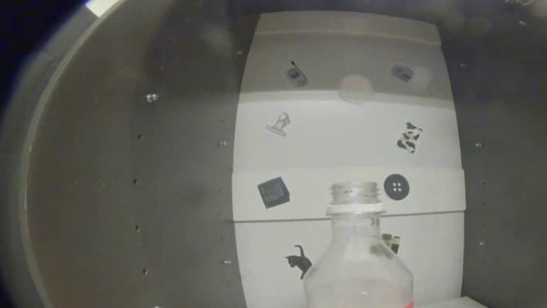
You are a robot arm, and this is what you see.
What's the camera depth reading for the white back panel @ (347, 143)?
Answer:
36.4 centimeters
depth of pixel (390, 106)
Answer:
37.1 centimeters
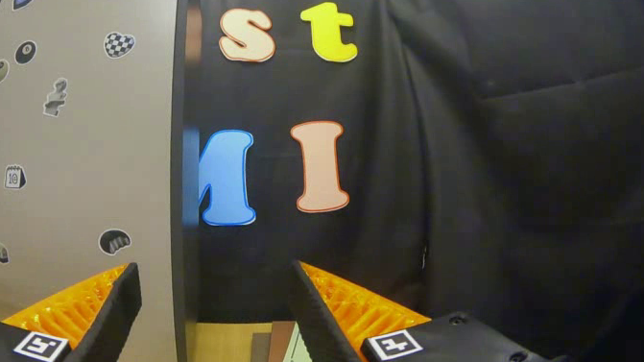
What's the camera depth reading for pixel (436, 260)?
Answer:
83.2 centimeters
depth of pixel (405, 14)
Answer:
88.8 centimeters
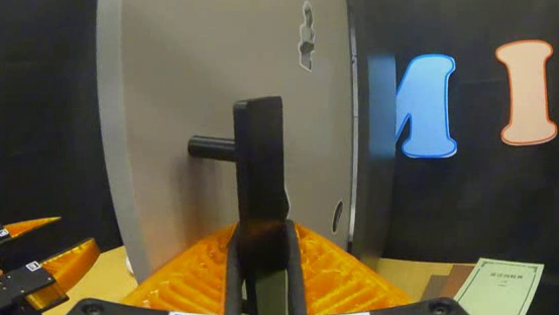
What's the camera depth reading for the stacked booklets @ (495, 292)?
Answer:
48.4 centimeters
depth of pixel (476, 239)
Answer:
75.8 centimeters
